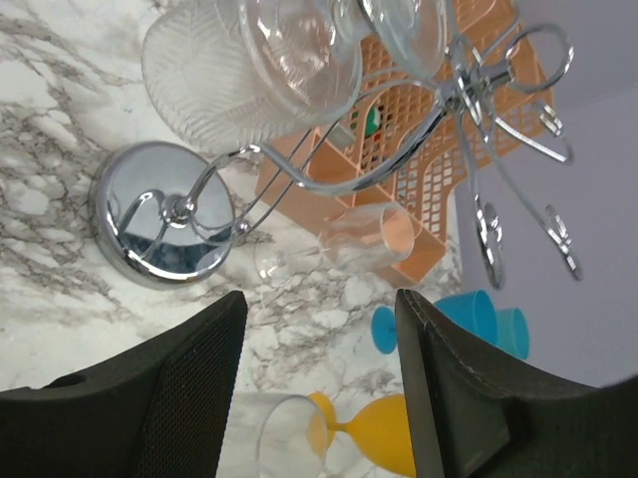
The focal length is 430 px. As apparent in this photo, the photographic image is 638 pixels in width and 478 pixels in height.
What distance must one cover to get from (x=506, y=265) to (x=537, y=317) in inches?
5.02

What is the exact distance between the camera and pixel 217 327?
0.365 ft

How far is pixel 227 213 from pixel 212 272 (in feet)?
0.219

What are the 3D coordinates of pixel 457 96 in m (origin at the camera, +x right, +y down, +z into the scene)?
(0.074, -0.076, 0.226)

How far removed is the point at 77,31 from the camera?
409 millimetres

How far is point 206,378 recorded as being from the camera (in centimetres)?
10.3

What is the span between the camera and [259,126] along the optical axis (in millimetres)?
178

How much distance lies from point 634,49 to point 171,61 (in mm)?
855

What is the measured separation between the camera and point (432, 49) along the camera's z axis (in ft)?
0.537

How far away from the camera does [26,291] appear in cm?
33.8

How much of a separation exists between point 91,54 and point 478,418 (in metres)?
0.470

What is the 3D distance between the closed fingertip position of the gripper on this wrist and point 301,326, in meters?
0.408

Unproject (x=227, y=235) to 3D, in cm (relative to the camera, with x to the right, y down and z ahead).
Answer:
(-9.6, -0.4, 46.6)

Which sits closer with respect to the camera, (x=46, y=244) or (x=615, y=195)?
(x=46, y=244)

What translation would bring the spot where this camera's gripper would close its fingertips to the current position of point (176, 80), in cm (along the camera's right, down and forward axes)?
(-5.7, -8.4, 2.7)

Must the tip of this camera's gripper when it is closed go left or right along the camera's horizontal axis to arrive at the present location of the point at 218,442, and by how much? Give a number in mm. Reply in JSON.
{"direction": "left", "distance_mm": 27}

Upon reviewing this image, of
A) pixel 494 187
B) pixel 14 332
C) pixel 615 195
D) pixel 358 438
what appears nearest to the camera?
pixel 14 332

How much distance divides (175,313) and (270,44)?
329 mm

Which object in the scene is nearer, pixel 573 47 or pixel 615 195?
pixel 573 47

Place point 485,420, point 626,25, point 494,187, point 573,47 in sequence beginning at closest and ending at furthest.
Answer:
point 485,420, point 626,25, point 573,47, point 494,187

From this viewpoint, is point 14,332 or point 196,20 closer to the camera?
point 196,20

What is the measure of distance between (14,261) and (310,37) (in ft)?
0.994

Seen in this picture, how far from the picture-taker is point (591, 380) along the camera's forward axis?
77.2cm

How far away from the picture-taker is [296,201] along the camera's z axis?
0.528m

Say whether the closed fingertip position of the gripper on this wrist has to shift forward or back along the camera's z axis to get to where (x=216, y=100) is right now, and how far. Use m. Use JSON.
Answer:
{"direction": "forward", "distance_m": 0.024}

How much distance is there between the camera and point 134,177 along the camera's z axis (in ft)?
1.303

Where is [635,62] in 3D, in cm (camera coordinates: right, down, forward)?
(57.7, -32.3, 75.2)
